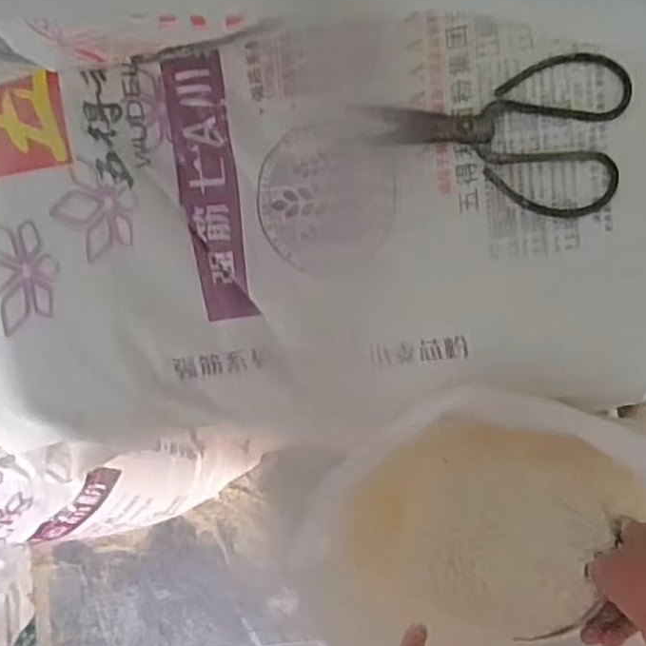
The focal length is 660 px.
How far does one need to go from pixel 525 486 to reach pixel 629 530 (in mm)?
87

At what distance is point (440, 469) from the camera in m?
0.502

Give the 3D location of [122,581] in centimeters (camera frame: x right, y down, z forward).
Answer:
(-37.3, 48.2, 119.0)

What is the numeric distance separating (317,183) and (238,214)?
6.8cm

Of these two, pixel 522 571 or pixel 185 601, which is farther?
pixel 185 601

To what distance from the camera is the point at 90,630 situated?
1175mm

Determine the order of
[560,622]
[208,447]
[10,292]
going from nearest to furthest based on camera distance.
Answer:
[560,622]
[10,292]
[208,447]

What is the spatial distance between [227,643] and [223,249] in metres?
0.852

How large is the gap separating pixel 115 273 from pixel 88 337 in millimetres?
55

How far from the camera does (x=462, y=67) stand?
503 mm

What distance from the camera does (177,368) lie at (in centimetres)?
54.7

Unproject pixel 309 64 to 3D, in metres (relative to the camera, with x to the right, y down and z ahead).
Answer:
(-0.007, -0.193, 0.544)

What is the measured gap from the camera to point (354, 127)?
20.89 inches

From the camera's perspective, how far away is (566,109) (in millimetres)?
481

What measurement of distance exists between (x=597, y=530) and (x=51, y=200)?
49.3 centimetres

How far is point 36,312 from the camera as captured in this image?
0.545 meters

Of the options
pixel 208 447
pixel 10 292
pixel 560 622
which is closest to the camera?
pixel 560 622

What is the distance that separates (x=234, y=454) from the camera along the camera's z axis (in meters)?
1.137

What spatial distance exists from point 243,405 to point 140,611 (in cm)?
81.0

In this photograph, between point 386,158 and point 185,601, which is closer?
point 386,158

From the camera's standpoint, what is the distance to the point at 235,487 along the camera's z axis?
1.187 m

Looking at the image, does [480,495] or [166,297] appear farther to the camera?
[166,297]

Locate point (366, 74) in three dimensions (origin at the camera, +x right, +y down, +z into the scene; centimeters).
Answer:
(3.5, -18.1, 52.9)
